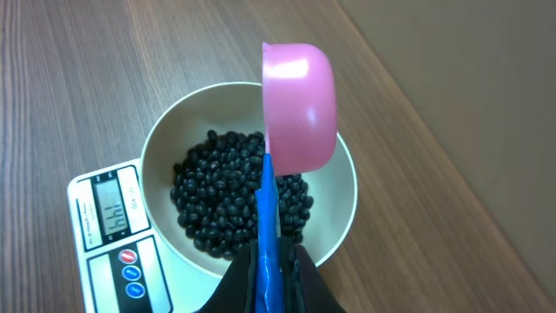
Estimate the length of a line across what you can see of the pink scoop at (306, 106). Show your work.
Physical size ≈ 3.3 cm
Edges: (264, 110), (335, 105)
Size in pixels = √((335 − 264)² + (110 − 105)²) = 71 px
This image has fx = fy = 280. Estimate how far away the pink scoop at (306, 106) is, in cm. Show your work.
Distance = focal length × physical size / size in pixels = 280 × 3.3 / 71 = 13.0 cm
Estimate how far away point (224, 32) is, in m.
0.426
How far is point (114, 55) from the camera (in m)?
0.357
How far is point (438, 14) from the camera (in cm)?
38.9
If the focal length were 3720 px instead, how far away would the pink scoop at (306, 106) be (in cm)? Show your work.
Distance = focal length × physical size / size in pixels = 3720 × 3.3 / 71 = 172.9 cm
